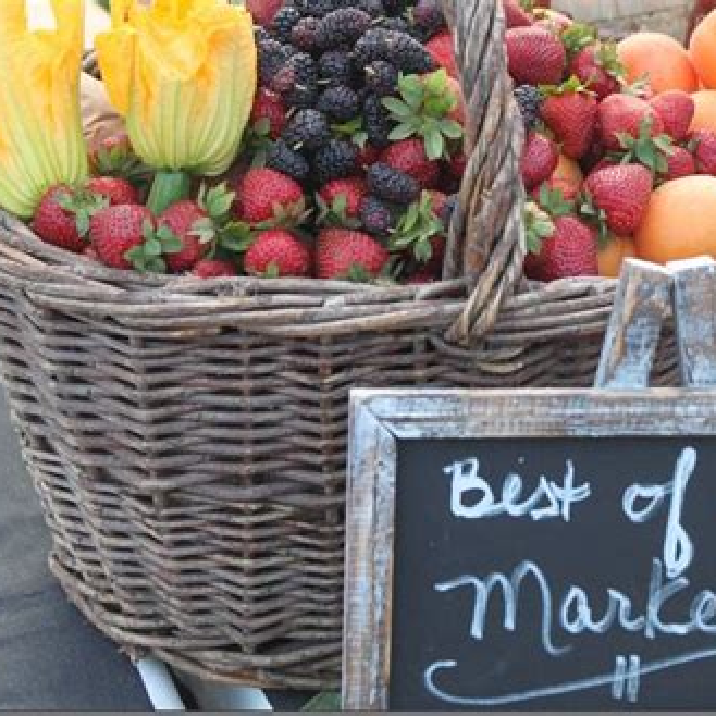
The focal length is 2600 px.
The Euclidean distance from the strawberry at <571, 118> to the blackberry at <394, 51> measures 97 millimeters.
The estimated distance from the point at <349, 131> to the chalkboard sign at <649, 549> is 252 millimeters.
Between the chalkboard sign at <649, 549> and the point at <312, 11>, the object deeper in the scene is the point at <312, 11>.
The z-distance from the camera to the strawberry at <571, 118> is 1199 millimeters.
The distance from the camera to the blackberry at <394, 51> comes out to 1150 millimeters.
